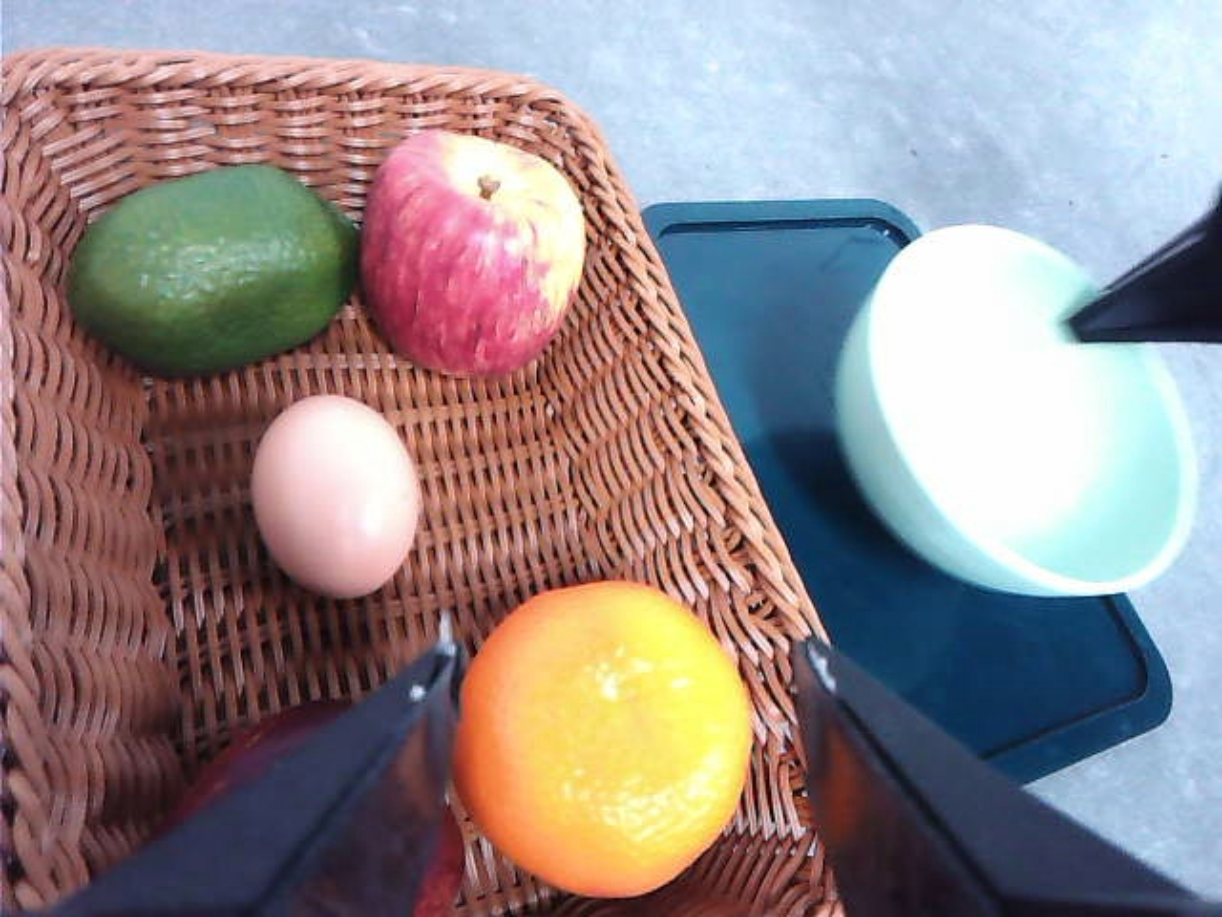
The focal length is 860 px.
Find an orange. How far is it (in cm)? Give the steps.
Position in the image: (604, 744)
Edges: (509, 854), (698, 617)
Apparent span = sqrt((698 - 509)**2 + (854 - 617)**2) = 303 px
Real span ~ 7.4 cm
Distance from the camera = focal length * real span / apparent span = 860 * 7.4 / 303 = 21.0 cm
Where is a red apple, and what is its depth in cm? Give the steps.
Position in the image: (472, 237)
Edges: (441, 368), (497, 144)
Apparent span = sqrt((497 - 441)**2 + (368 - 144)**2) = 231 px
Real span ~ 7.5 cm
Distance from the camera = focal length * real span / apparent span = 860 * 7.5 / 231 = 27.9 cm
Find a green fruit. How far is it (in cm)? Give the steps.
Position in the image: (218, 268)
Edges: (189, 177), (238, 364)
Apparent span = sqrt((238 - 189)**2 + (364 - 177)**2) = 193 px
Real span ~ 5.4 cm
Distance from the camera = focal length * real span / apparent span = 860 * 5.4 / 193 = 24.1 cm
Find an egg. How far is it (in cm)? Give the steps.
Position in the image: (333, 482)
Edges: (337, 396), (337, 597)
Apparent span = 597 - 396 = 201 px
Real span ~ 5.7 cm
Distance from the camera = focal length * real span / apparent span = 860 * 5.7 / 201 = 24.4 cm
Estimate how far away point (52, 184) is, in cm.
25.8
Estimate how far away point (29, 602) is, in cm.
18.8
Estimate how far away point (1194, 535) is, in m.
0.420
